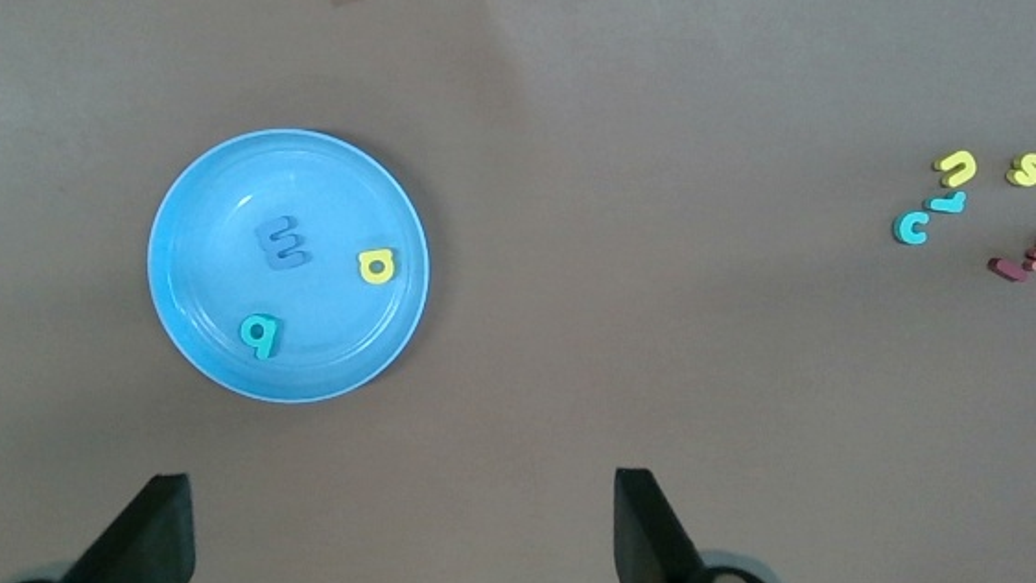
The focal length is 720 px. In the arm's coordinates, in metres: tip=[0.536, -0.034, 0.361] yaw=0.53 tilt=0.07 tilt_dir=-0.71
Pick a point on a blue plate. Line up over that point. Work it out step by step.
Blue plate: at (288, 253)
Where the gripper would land: (427, 225)
Gap right in the image ≈ -0.102 m
Gap up in the image ≈ -0.018 m
Image right, in the arm's axes = (cos(yaw), sin(yaw)) = (cos(0.53), sin(0.53)) = (0.863, 0.506)
Image up, in the arm's axes = (-sin(yaw), cos(yaw)) = (-0.506, 0.863)
Move = gap right · image right + gap up · image up = -0.102 · (0.863, 0.506) + (-0.018) · (-0.506, 0.863) = (-0.079, -0.067) m
New position = tip + move = (0.536, -0.034) + (-0.079, -0.067) = (0.457, -0.101) m
Distance to move = √((-0.079)² + (-0.067)²) = 0.104 m
Already lined up (within 0.02 m)? 0.104 ≥ 0.02, so no
